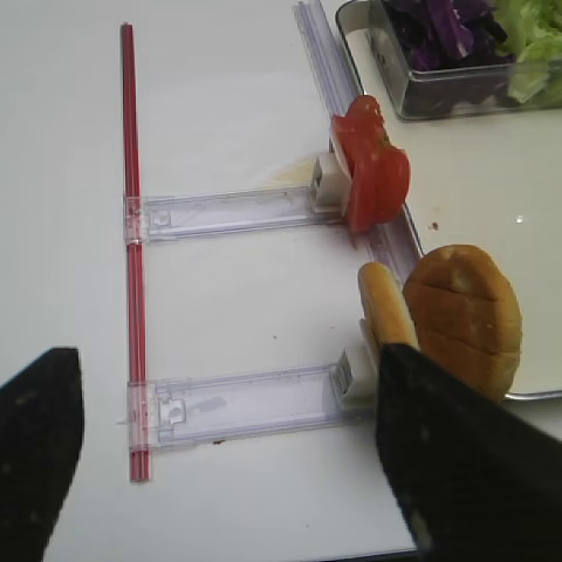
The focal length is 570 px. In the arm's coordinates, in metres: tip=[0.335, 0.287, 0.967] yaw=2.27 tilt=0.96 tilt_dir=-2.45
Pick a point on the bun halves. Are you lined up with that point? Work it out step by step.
Bun halves: pixel (460, 316)
Spot straight below the gripper: (222, 537)
Error right in the image ≈ 0.117 m
Error up in the image ≈ 0.087 m
Image right, in the arm's axes = (cos(yaw), sin(yaw)) = (cos(2.27), sin(2.27)) = (-0.644, 0.765)
Image up, in the arm's axes = (-sin(yaw), cos(yaw)) = (-0.765, -0.644)
Move = error right * image right + error up * image up = 0.117 * (-0.644, 0.765) + 0.087 * (-0.765, -0.644) = (-0.142, 0.033) m
New position = tip + move = (0.335, 0.287) + (-0.142, 0.033) = (0.193, 0.320) m
Length of the move = sqrt((-0.142)^2 + 0.033^2) = 0.146 m
Lined up (within 0.02 m)? 0.146 >= 0.02, so no
